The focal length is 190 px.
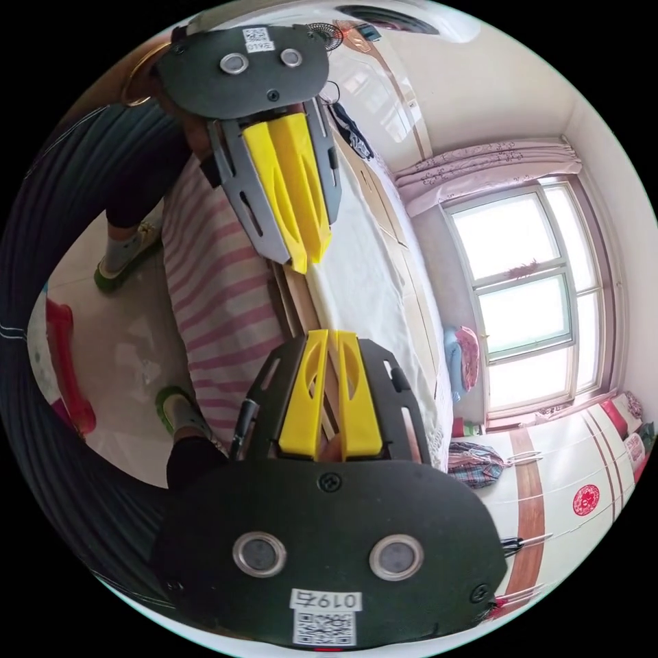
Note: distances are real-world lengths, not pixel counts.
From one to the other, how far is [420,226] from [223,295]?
10.362 feet

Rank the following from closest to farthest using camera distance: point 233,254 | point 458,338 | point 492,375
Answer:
point 233,254, point 458,338, point 492,375

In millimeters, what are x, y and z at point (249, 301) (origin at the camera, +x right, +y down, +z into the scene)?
(-125, -46, 274)

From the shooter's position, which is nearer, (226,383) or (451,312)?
(226,383)

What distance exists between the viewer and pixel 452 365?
205.5 centimetres

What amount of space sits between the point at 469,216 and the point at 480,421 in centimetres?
351.6

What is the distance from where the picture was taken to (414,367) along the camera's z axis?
0.502 meters

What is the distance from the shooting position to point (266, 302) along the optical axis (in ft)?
0.905

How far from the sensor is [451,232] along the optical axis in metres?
2.359

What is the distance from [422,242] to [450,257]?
0.486 metres

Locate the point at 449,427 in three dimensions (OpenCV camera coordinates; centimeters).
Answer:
(124.2, 99.7, 166.5)

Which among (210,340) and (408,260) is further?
(408,260)

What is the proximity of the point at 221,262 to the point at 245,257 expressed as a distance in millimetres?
42

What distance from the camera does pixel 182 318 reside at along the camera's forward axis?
0.374 meters

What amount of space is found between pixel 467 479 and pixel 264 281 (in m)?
2.731

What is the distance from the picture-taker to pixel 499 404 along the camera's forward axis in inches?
106.03

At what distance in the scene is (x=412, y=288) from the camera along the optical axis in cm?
104.9

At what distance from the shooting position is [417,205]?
2310 mm

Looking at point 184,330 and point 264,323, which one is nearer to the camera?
point 264,323

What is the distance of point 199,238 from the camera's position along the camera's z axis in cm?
29.2

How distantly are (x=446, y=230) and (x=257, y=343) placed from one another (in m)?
3.218

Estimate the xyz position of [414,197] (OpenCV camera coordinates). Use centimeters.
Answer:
(123.2, -202.8, 231.4)

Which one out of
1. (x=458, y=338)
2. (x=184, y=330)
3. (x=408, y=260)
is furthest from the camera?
(x=458, y=338)
